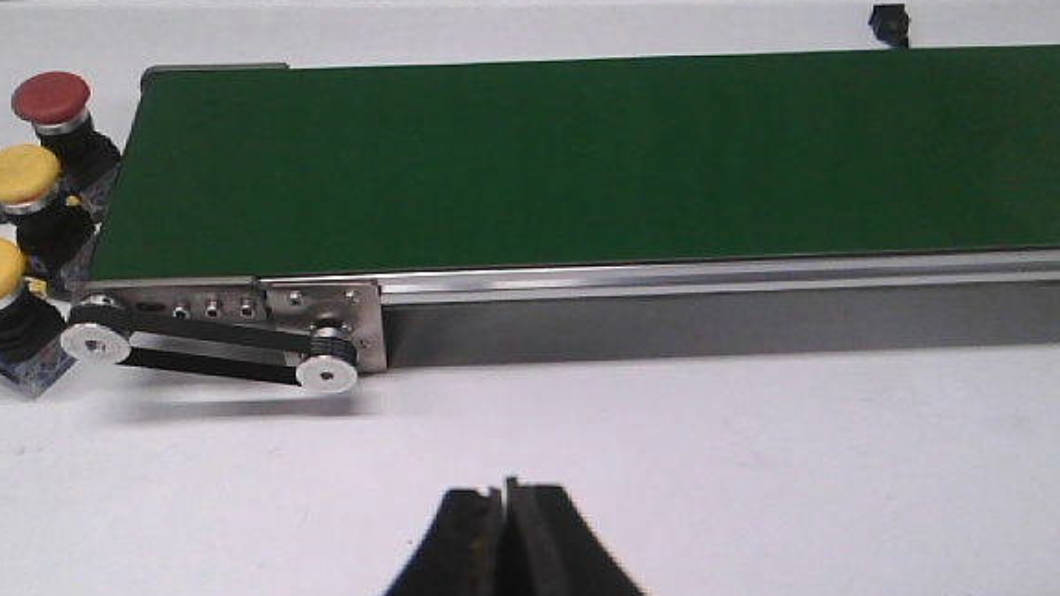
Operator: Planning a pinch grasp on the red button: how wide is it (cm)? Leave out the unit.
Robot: 3.8
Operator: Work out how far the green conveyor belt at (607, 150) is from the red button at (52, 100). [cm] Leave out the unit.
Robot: 28.4
